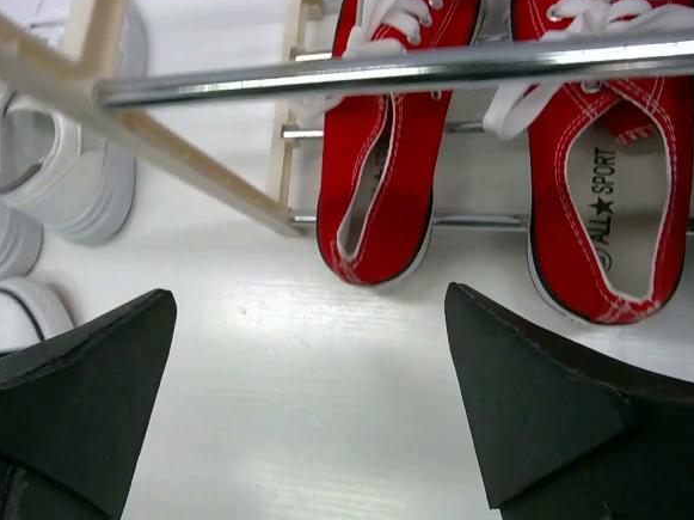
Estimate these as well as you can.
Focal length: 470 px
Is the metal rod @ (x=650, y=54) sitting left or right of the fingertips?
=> Pretty sure it's right.
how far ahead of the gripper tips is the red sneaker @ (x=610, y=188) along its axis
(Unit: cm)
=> Approximately 8 cm.
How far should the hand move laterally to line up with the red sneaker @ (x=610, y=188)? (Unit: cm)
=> 14 cm right or so.
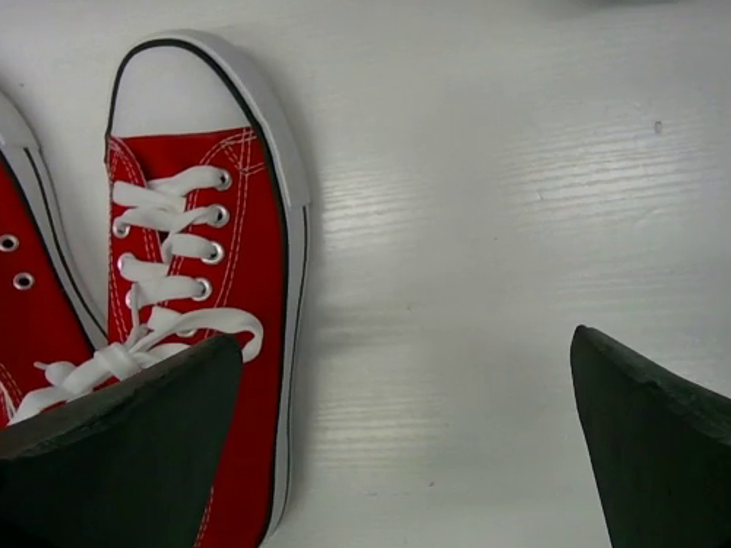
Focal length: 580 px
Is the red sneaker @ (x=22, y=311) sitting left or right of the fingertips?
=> Pretty sure it's left.
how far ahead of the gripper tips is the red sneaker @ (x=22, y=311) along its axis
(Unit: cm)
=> Approximately 7 cm.
